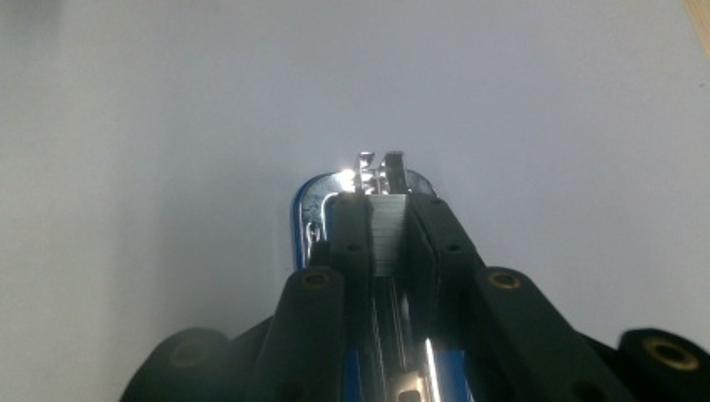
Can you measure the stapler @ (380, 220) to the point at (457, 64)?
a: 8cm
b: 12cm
b
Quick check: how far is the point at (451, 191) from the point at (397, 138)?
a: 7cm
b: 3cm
b
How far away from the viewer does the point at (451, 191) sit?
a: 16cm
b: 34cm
a
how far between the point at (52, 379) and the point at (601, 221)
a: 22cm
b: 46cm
a
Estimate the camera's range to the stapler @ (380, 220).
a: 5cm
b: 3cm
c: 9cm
c
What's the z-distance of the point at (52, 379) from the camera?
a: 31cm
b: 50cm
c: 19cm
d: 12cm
d
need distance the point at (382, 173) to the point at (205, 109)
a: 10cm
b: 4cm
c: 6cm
a
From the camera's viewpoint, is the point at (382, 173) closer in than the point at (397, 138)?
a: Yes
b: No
a
